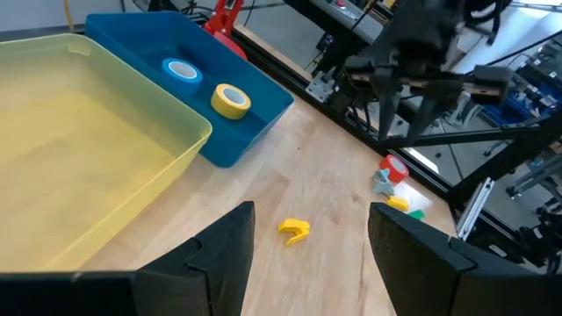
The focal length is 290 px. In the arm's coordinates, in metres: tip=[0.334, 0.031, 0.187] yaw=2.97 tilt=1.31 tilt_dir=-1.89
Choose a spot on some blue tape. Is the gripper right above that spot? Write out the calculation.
Blue tape: at (182, 70)
Where the gripper would land: below the image
Gap right in the image ≈ -0.109 m
Gap up in the image ≈ 0.355 m
Image right, in the arm's axes = (cos(yaw), sin(yaw)) = (cos(2.97), sin(2.97)) = (-0.985, 0.171)
Image up, in the arm's axes = (-sin(yaw), cos(yaw)) = (-0.171, -0.985)
Move = gap right × image right + gap up × image up = -0.109 × (-0.985, 0.171) + 0.355 × (-0.171, -0.985) = (0.047, -0.368) m
Target = tip + move = (0.334, 0.031) + (0.047, -0.368) = (0.381, -0.337) m
Length of the move = √(0.047² + (-0.368)²) = 0.371 m
Lined up (within 0.02 m)? 0.371 ≥ 0.02, so no
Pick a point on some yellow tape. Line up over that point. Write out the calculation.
Yellow tape: at (230, 101)
Where the gripper would land: below the image
Gap right in the image ≈ -0.025 m
Gap up in the image ≈ 0.333 m
Image right, in the arm's axes = (cos(yaw), sin(yaw)) = (cos(2.97), sin(2.97)) = (-0.985, 0.171)
Image up, in the arm's axes = (-sin(yaw), cos(yaw)) = (-0.171, -0.985)
Move = gap right × image right + gap up × image up = -0.025 × (-0.985, 0.171) + 0.333 × (-0.171, -0.985) = (-0.032, -0.332) m
Target = tip + move = (0.334, 0.031) + (-0.032, -0.332) = (0.302, -0.301) m
Length of the move = √((-0.032)² + (-0.332)²) = 0.334 m
Lined up before the move (within 0.02 m)? 0.334 ≥ 0.02, so no
